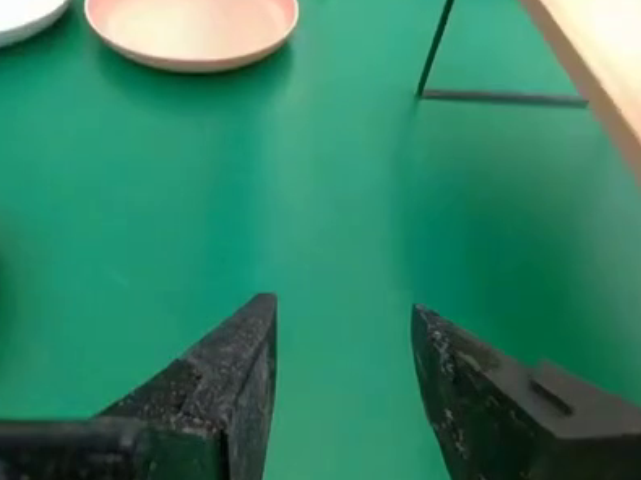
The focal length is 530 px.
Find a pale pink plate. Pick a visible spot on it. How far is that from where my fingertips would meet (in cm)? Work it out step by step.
Where the fingertips would meet: pixel (337, 310), depth ≈ 10.9 cm
Pale pink plate: pixel (195, 15), depth ≈ 49.5 cm
Forward = object depth - fingertip depth = 49.5 - 10.9 = 38.6 cm
Right of the fingertips ≈ -9.7 cm
Down from the fingertips ≈ -21.3 cm
Total distance = sqrt(forward^2 + right^2 + down^2) = sqrt(38.6^2 + (-9.7)^2 + (-21.3)^2) = 45.1 cm
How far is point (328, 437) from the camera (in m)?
0.259
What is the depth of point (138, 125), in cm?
39.4
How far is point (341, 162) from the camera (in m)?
0.388
